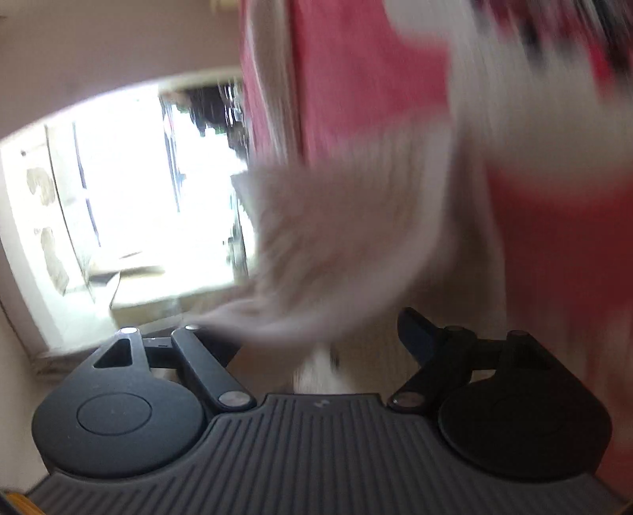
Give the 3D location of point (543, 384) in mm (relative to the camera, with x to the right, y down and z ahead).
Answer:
(54, 30, 53)

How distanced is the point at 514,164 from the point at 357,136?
0.14m

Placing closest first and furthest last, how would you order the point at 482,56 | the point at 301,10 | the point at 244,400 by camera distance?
1. the point at 244,400
2. the point at 482,56
3. the point at 301,10

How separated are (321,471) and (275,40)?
16.71 inches

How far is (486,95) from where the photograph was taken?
0.09 metres

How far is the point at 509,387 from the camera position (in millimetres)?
55

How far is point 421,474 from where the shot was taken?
0.04m

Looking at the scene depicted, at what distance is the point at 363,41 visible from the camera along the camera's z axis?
0.542 ft

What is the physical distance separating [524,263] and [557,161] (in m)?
0.04

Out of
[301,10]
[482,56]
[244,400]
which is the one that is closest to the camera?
[244,400]

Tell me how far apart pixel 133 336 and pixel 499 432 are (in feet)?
0.34

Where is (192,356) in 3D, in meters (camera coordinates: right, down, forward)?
(-0.037, 0.027, 0.074)

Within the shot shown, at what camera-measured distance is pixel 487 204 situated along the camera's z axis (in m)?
0.11

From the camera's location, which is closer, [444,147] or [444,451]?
[444,451]

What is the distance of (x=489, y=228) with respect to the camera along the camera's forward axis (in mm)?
112

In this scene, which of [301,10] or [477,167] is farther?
[301,10]

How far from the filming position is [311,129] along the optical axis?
303 millimetres

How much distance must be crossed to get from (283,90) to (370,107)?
0.20m

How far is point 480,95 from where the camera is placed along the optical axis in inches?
3.73

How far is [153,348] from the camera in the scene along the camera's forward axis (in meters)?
0.08

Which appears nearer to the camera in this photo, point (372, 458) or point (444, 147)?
point (372, 458)

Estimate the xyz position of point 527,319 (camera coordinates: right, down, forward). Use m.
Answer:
(0.084, 0.024, 0.098)

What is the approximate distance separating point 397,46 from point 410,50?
1.4cm
